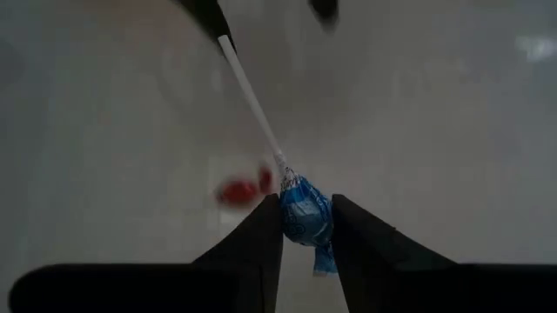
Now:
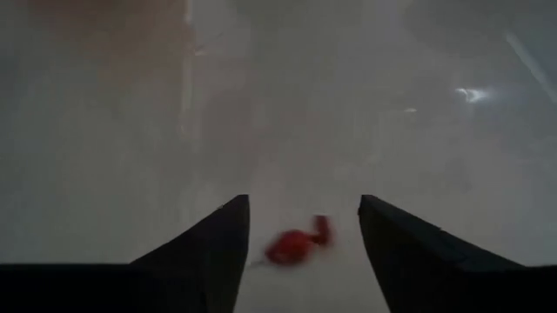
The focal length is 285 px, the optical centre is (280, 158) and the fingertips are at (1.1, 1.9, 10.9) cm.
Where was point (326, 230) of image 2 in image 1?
[269, 182]
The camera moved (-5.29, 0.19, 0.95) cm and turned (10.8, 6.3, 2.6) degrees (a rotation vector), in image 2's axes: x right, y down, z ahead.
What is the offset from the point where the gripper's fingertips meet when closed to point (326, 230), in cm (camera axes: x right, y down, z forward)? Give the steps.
In image 1: (269, 182)
Lens distortion: small
Corrected for the turn = (269, 182) rotated by (-10.8, -6.3, -2.6) degrees = (239, 239)
Parallax in x = 239 - 326 = -87 px
Pixels from centre = 239 - 280 = -41 px
Depth = (focal length * move right - pixels from centre * move ahead) / parallax = (285 * (-5.29) - (-41) * 0.95) / (-87) = (-1507.65 - (-38.95)) / (-87) = -1468.7 / (-87) = 16.9 cm
Right of the camera = (x - centre x) * depth / focal length = (326 - 280) * 16.9 / 285 = 2.7 cm
Down from the camera = (y - centre y) * depth / focal length = (230 - 158) * 16.9 / 285 = 4.3 cm
Offset = (right, down, depth) - fingertips = (2.7, 4.3, 16.9) - (1.1, 1.9, 10.9) = (1.6, 2.4, 6.0) cm
Would closing now pinch that exact spot? no
